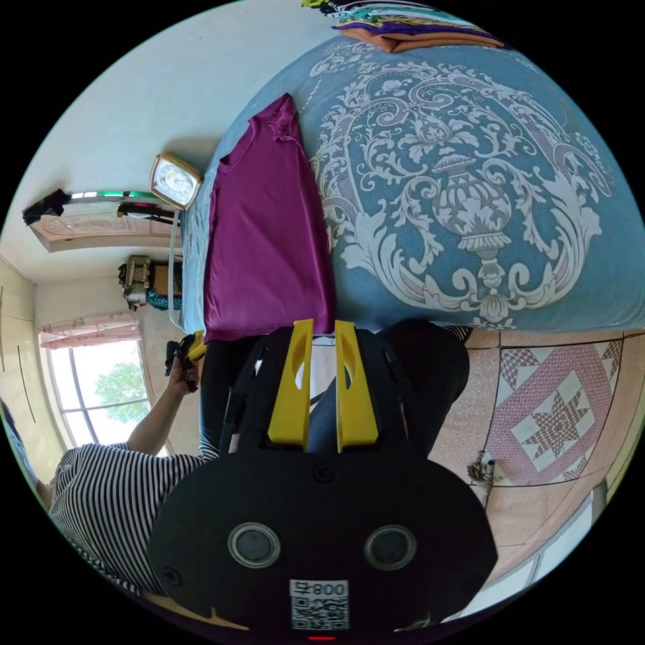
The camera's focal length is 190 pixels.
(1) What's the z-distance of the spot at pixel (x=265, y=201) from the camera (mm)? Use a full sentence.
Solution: The spot at pixel (x=265, y=201) is at a depth of 481 millimetres.
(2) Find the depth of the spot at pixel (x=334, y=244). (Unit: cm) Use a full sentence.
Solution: Looking through the camera, the spot at pixel (x=334, y=244) is about 32 centimetres away.
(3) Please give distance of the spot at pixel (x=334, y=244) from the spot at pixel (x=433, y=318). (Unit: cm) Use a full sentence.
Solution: The direct distance between the spot at pixel (x=334, y=244) and the spot at pixel (x=433, y=318) works out to 21 centimetres.
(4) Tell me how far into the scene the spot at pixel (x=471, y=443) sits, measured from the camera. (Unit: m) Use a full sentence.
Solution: The spot at pixel (x=471, y=443) lies at roughly 0.75 metres from the camera.
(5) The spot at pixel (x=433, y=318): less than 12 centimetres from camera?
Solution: No.
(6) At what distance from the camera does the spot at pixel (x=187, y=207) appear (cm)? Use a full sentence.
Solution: The spot at pixel (x=187, y=207) lies at roughly 135 centimetres from the camera.
